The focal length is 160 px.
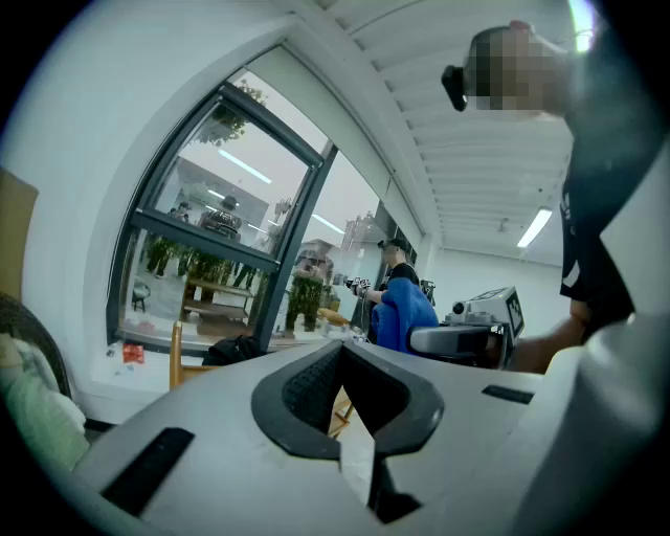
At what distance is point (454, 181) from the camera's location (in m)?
1.782

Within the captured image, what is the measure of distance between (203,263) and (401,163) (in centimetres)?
208.6

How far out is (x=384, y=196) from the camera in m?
1.670

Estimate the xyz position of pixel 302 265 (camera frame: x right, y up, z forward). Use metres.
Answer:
(-0.285, 0.002, 1.222)

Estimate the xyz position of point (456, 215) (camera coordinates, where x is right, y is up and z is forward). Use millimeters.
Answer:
(2133, 911, 2387)

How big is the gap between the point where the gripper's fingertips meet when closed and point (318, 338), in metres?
1.597

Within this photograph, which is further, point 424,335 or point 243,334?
point 243,334

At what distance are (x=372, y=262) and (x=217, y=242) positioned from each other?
68.04 inches

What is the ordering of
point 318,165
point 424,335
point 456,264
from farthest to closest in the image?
point 456,264 > point 318,165 > point 424,335

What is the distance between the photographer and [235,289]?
871 millimetres

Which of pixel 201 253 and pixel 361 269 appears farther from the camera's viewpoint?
pixel 361 269

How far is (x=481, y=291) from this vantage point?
255.3 cm

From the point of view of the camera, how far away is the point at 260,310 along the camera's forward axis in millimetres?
985

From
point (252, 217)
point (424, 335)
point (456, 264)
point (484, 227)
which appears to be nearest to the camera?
point (424, 335)

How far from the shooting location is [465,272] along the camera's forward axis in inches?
112.30

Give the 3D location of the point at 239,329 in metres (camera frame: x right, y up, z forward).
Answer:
(-0.664, -0.427, 0.917)

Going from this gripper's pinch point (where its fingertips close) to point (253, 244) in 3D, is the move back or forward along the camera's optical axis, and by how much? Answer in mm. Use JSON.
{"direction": "forward", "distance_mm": 782}

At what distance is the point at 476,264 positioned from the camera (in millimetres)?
2780

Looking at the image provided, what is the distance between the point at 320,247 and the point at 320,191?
0.458 metres

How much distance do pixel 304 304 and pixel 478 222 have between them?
10.450 ft

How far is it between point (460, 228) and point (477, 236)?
0.439m

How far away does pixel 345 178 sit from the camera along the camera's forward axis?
4.328 ft

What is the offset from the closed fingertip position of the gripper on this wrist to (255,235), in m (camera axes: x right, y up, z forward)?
(-0.510, 0.241, 0.782)

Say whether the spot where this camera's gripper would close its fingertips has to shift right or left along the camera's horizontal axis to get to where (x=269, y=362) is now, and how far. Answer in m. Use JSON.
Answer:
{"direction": "left", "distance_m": 0.044}

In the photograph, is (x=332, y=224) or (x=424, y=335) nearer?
(x=424, y=335)

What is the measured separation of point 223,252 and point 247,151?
616 millimetres

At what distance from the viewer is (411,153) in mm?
1544
